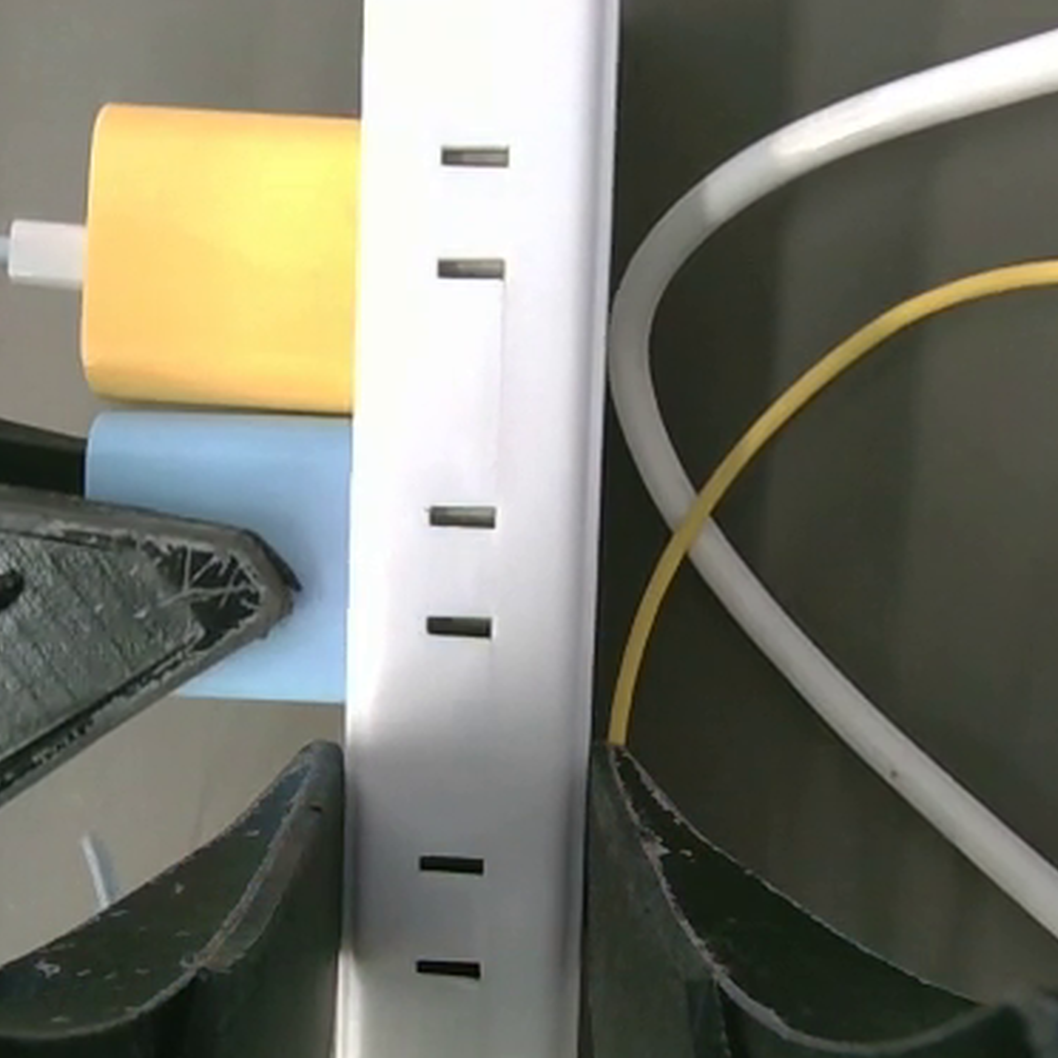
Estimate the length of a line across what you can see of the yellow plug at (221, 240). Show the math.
Physical span: about 4.1 cm
Opposite edges: (214, 405), (228, 115)
Apparent span = sqrt((228 - 214)^2 + (405 - 115)^2) = 290 px
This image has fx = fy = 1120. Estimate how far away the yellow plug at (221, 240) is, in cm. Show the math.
Depth = focal length * physical span / apparent span = 1120 * 4.1 / 290 = 15.8 cm
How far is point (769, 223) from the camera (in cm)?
17.3
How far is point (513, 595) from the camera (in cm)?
13.0
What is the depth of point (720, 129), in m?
0.180
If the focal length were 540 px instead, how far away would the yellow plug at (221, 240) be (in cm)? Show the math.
Depth = focal length * physical span / apparent span = 540 * 4.1 / 290 = 7.6 cm
